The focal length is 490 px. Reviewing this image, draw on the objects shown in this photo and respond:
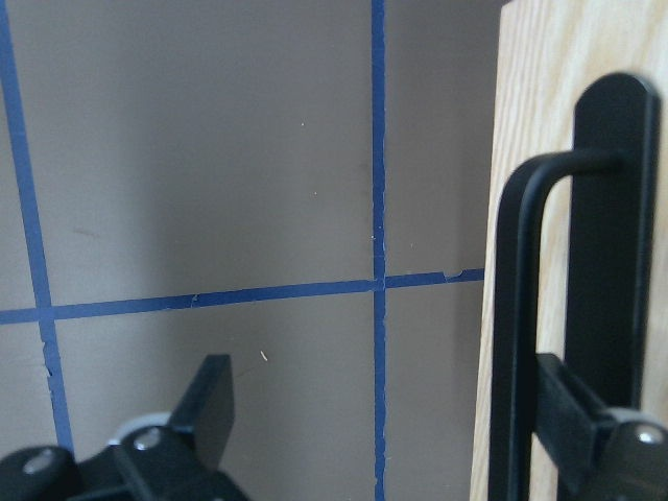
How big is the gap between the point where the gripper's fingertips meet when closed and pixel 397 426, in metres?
0.283

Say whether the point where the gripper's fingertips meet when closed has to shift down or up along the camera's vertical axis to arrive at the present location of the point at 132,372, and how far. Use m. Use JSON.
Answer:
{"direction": "down", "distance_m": 0.052}

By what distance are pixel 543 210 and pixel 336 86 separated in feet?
0.822

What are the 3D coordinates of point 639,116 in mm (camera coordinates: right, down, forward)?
(87, -39, 142)

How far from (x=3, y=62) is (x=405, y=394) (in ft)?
1.227

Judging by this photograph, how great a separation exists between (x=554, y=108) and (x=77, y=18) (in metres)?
0.294

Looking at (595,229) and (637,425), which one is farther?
(595,229)

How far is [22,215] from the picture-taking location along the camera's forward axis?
1.065 ft

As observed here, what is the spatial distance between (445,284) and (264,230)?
0.153 meters

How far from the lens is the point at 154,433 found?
0.331ft

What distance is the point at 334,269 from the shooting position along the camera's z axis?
377 mm

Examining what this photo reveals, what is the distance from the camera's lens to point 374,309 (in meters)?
0.390

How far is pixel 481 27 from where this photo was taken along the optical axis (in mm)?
365

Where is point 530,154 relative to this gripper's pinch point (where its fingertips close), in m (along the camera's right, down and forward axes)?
(0.064, -0.076, 0.036)

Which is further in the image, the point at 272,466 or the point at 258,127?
the point at 272,466

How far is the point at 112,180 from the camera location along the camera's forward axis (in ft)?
1.090

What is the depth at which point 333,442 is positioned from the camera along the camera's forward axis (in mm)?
406

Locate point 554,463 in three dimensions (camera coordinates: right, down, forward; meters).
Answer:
(0.054, 0.055, 0.124)

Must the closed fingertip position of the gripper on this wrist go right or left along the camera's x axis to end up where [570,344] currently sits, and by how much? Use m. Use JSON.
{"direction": "right", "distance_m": 0.067}

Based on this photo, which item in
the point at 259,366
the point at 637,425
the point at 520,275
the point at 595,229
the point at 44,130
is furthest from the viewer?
the point at 259,366

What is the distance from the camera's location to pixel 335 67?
1.143ft

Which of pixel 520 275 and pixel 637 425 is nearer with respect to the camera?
pixel 637 425

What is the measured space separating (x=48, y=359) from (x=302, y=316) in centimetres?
18.3

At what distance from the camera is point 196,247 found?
35.3cm

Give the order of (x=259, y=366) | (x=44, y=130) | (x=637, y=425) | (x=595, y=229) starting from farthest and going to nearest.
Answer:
(x=259, y=366)
(x=44, y=130)
(x=595, y=229)
(x=637, y=425)

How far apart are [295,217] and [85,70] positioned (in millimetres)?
168

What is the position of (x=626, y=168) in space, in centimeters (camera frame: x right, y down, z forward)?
(8.5, -2.4, 14.6)
